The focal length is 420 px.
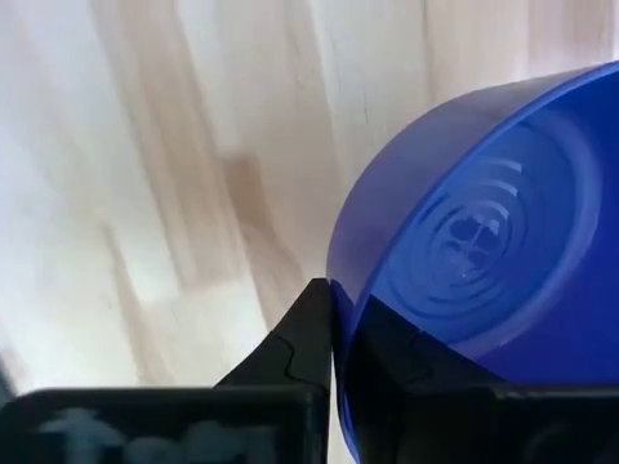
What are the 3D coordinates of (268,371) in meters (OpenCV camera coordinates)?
(-0.006, 0.020, 0.061)

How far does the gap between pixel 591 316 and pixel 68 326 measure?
17.8 centimetres

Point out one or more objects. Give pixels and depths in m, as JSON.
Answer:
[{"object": "deep blue mini bowl", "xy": [535, 232], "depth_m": 0.133}]

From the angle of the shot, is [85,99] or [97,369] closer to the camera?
[85,99]

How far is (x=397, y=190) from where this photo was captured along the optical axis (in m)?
0.085

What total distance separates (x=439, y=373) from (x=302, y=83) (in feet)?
0.378

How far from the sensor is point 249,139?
14.8 cm

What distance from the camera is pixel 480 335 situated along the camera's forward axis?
139 mm

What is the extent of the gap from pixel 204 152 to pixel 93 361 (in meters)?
0.089

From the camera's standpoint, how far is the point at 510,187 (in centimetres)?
12.4

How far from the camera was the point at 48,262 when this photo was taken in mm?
141

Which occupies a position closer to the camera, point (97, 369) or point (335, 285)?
point (335, 285)

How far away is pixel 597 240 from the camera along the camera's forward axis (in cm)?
13.4

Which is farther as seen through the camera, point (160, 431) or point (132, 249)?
point (132, 249)

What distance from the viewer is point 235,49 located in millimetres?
139

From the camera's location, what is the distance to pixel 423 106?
0.534ft

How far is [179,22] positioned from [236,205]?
6.3 cm

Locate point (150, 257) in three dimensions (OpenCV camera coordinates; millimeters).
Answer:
(-58, 9, 150)
